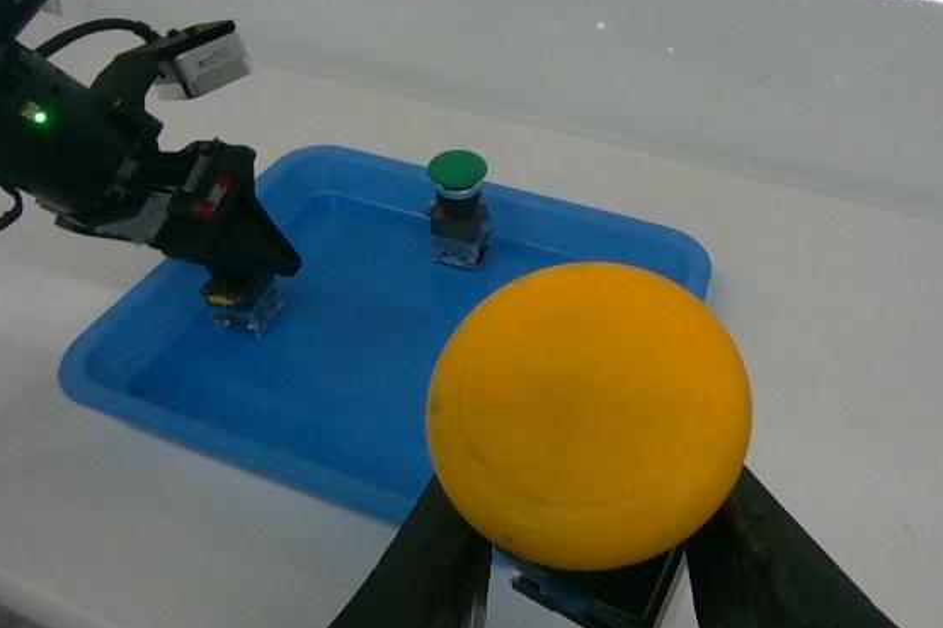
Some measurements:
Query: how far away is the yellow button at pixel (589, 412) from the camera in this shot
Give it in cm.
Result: That's 7.0 centimetres.
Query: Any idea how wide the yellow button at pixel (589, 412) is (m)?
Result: Maybe 0.036 metres.
